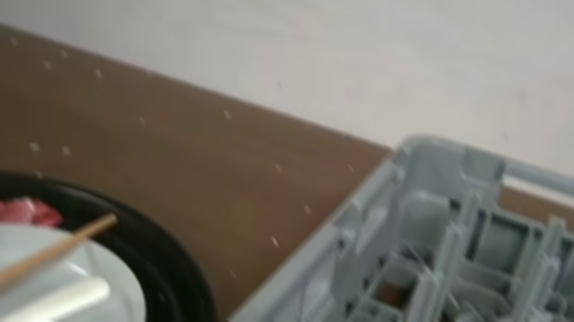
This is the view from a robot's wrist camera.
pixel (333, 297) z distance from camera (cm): 28.8
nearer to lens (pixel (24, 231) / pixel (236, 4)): pixel (24, 231)
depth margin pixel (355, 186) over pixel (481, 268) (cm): 13.9
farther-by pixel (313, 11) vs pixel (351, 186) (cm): 9.4
